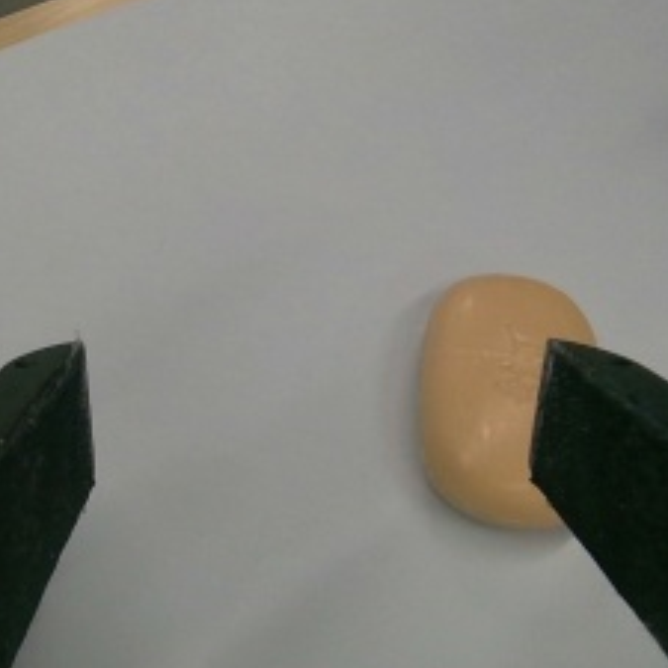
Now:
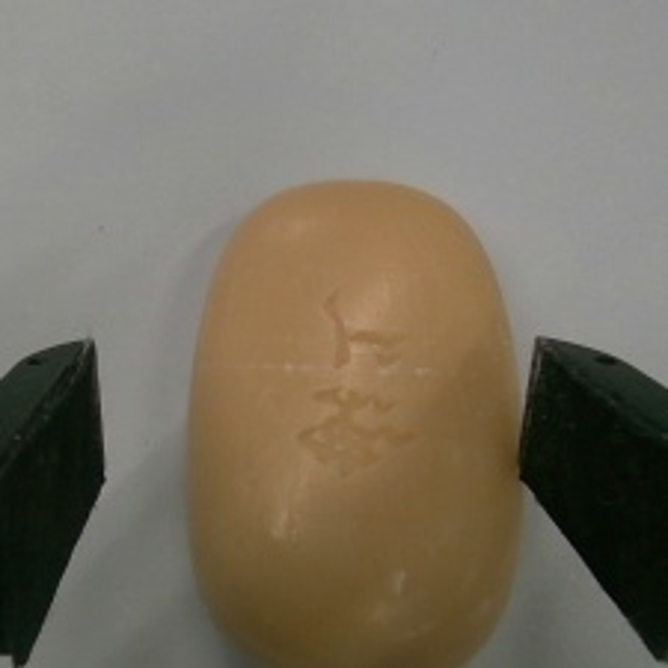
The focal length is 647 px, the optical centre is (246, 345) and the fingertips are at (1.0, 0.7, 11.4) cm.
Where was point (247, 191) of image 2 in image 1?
[440, 277]
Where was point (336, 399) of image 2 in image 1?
[511, 370]
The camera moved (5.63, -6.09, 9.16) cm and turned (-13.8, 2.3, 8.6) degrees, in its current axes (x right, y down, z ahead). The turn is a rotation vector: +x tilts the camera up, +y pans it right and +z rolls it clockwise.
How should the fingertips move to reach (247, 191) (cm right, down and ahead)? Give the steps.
Match in image 1: (440, 277)
Lens distortion: small
Corrected for the turn = (440, 277) rotated by (13.8, -2.3, -8.6) degrees = (398, 86)
Disparity in x = 398 - 247 = 151 px
Pixels from centre = 398 - 246 = 152 px
Depth = (focal length · move right - pixels from centre · move ahead) / disparity = (647 · 5.63 - 152 · 9.16) / 151 = (3642.61 - 1392.32) / 151 = 2250.29 / 151 = 14.9 cm
Right of the camera = (x - centre x) · depth / focal length = (247 - 246) · 14.9 / 647 = 0.0 cm
Down from the camera = (y - centre y) · depth / focal length = (191 - 345) · 14.9 / 647 = -3.5 cm
From the fingertips = (right, down, depth) - fingertips = (0.0, -3.5, 14.9) - (1.0, 0.7, 11.4) = (-1.0, -4.2, 3.5) cm
Between the fingers? no
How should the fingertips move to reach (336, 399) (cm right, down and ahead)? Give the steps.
Match in image 1: (511, 370)
Lens distortion: small
Corrected for the turn = (511, 370) rotated by (13.8, -2.3, -8.6) degrees = (477, 175)
Disparity in y = 175 - 399 = -224 px
Pixels from centre = 175 - 345 = -170 px
Depth = (focal length · move down - pixels from centre · move ahead) / disparity = (647 · (-6.09) - (-170) · 9.16) / (-224) = (-3940.23 - (-1557.2)) / (-224) = -2383.03 / (-224) = 10.6 cm
Right of the camera = (x - centre x) · depth / focal length = (336 - 246) · 10.6 / 647 = 1.5 cm
Down from the camera = (y - centre y) · depth / focal length = (399 - 345) · 10.6 / 647 = 0.9 cm
From the fingertips = (right, down, depth) - fingertips = (1.5, 0.9, 10.6) - (1.0, 0.7, 11.4) = (0.5, 0.2, -0.8) cm
Between the fingers? yes
